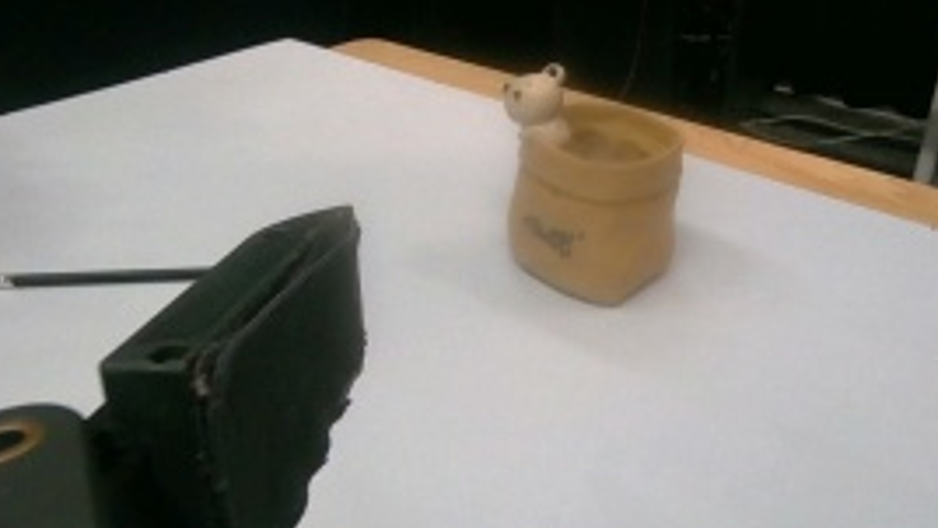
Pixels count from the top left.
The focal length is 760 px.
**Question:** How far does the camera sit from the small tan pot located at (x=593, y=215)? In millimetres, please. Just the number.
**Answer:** 342

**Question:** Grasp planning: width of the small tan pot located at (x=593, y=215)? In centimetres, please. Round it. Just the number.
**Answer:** 8

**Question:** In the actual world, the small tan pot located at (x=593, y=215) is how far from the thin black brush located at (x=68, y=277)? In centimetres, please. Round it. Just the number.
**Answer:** 26

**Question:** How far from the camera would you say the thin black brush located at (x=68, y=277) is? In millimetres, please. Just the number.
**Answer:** 376

